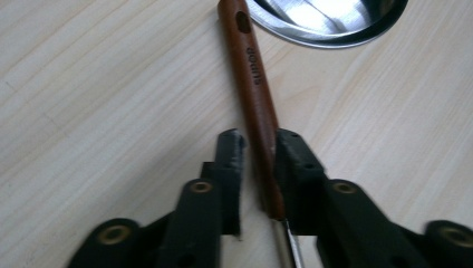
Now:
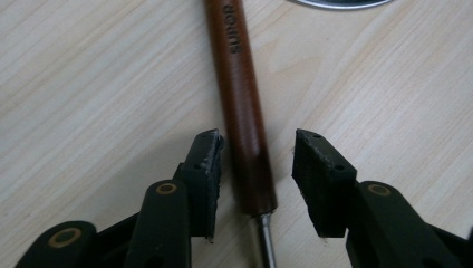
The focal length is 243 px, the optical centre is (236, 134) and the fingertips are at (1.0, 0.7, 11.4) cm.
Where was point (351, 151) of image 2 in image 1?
[353, 162]
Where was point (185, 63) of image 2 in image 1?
[210, 94]
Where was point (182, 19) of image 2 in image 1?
[205, 59]
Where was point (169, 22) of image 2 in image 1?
[195, 62]
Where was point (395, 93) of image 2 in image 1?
[382, 113]
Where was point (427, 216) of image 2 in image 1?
[422, 215]
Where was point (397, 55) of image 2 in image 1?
[380, 83]
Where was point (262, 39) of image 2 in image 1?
[272, 73]
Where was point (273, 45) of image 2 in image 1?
[281, 77]
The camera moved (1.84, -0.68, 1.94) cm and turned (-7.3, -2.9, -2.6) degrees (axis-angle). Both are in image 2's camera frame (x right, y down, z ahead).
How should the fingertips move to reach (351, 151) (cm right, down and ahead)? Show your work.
In image 1: (353, 162)
Lens distortion: small
Corrected for the turn = (353, 162) rotated by (7.3, 2.9, 2.6) degrees = (367, 137)
Parallax in x = 367 - 351 = 16 px
Pixels from centre = 367 - 236 = 131 px
Depth = (focal length * move right - pixels from centre * move ahead) / parallax = (243 * 1.84 - 131 * 1.94) / 16 = (447.12 - 254.14) / 16 = 192.98 / 16 = 12.1 cm
Right of the camera = (x - centre x) * depth / focal length = (351 - 236) * 12.1 / 243 = 5.7 cm
Down from the camera = (y - centre y) * depth / focal length = (151 - 134) * 12.1 / 243 = 0.8 cm
Offset = (right, down, depth) - fingertips = (5.7, 0.8, 12.1) - (1.0, 0.7, 11.4) = (4.7, 0.1, 0.7) cm
Is that point where the fingertips would close? maybe
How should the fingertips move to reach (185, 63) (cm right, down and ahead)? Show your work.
In image 1: (210, 94)
Lens distortion: small
Corrected for the turn = (210, 94) rotated by (7.3, 2.9, 2.6) degrees = (224, 61)
Parallax in x = 224 - 185 = 39 px
Pixels from centre = 224 - 236 = -12 px
Depth = (focal length * move right - pixels from centre * move ahead) / parallax = (243 * 1.84 - (-12) * 1.94) / 39 = (447.12 - (-23.28)) / 39 = 470.4 / 39 = 12.1 cm
Right of the camera = (x - centre x) * depth / focal length = (185 - 236) * 12.1 / 243 = -2.5 cm
Down from the camera = (y - centre y) * depth / focal length = (63 - 134) * 12.1 / 243 = -3.5 cm
Offset = (right, down, depth) - fingertips = (-2.5, -3.5, 12.1) - (1.0, 0.7, 11.4) = (-3.5, -4.2, 0.7) cm
Is that point where the fingertips would close? no
